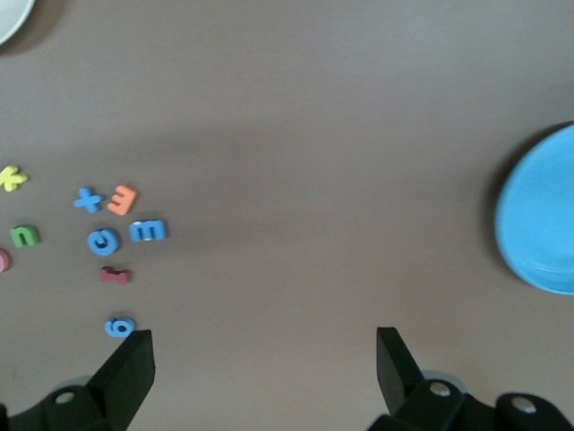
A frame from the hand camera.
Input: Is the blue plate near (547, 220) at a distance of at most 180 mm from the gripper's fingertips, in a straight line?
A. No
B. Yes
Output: A
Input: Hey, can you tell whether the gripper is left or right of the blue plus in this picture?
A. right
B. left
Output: A
